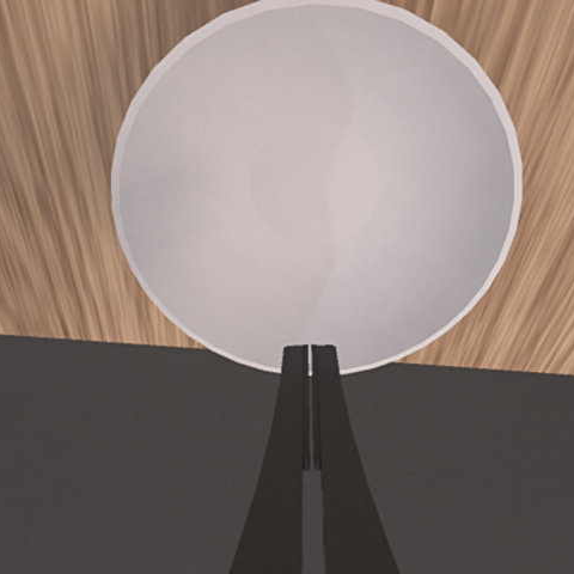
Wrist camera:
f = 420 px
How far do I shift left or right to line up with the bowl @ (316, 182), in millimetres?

Right: 5 millimeters.

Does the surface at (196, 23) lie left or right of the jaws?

Left.

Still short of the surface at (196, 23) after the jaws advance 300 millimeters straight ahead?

No.

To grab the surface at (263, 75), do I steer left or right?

Left.

